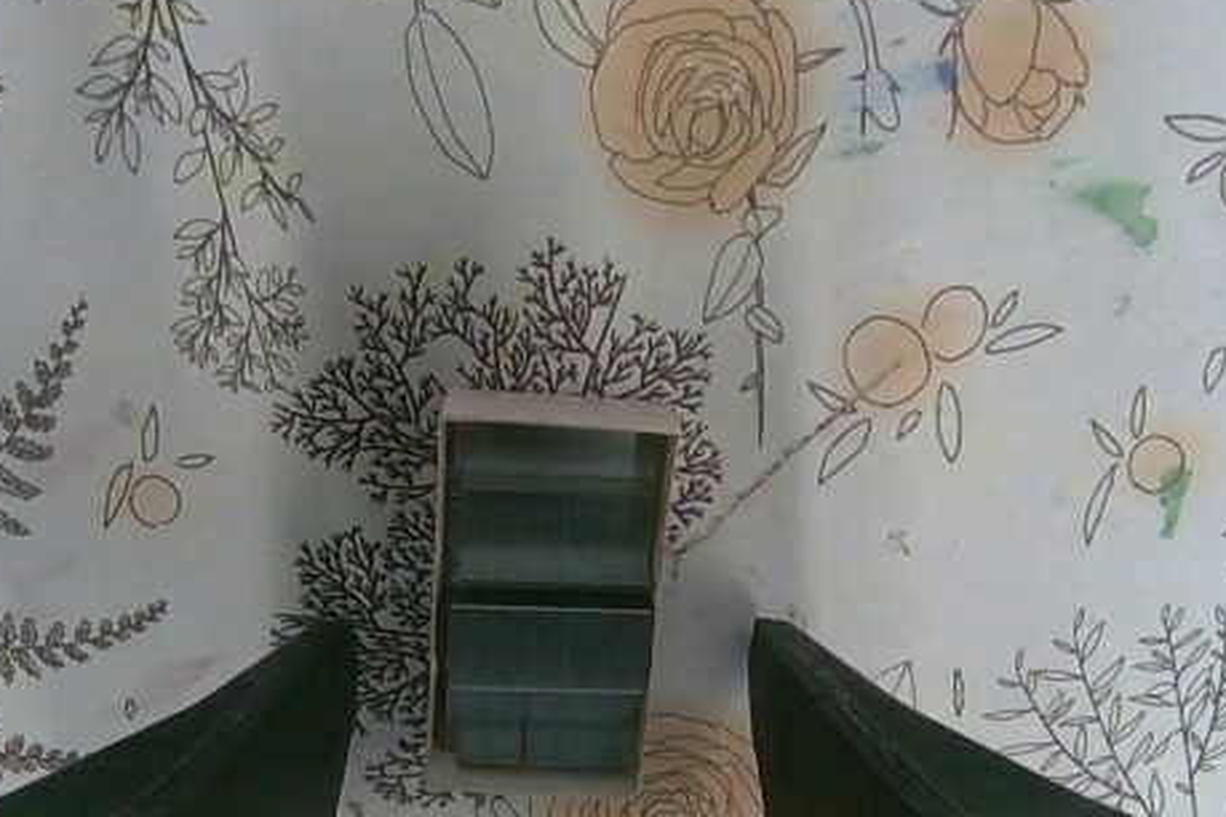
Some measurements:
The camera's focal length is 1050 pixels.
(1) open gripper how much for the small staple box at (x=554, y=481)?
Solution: My estimate is 2.9 centimeters.
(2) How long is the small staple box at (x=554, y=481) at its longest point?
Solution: That's around 5.5 centimeters.
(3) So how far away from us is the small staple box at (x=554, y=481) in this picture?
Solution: 13.2 centimeters, roughly.
